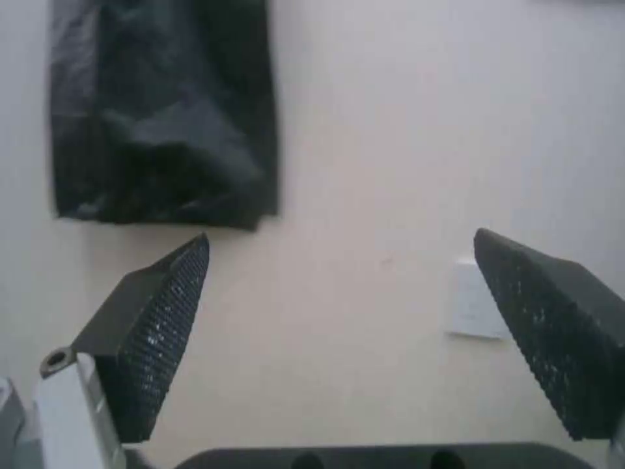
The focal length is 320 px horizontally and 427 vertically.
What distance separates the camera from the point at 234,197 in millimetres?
448

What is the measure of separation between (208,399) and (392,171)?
417 millimetres

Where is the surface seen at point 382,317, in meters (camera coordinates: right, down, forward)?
(0.109, 0.099, 0.495)

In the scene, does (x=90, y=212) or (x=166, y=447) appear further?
(x=166, y=447)

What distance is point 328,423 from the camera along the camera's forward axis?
0.533 m

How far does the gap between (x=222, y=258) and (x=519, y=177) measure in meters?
0.449

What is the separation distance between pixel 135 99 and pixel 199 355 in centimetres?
31.2

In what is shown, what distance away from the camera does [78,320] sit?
0.531 metres

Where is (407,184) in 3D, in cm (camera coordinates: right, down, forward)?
(13.7, -5.4, 45.9)

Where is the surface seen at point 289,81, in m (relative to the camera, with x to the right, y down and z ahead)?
(-0.033, -0.159, 0.439)

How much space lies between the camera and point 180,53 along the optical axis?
0.405m

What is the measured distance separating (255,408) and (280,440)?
6.2cm

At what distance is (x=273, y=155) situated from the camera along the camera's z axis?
44.9cm

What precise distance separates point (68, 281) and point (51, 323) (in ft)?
0.235

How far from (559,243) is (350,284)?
1.018ft

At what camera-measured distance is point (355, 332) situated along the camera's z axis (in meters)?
0.502

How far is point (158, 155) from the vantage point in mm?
408

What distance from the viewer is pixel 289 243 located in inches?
19.10

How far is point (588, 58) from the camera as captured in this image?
41.2 cm
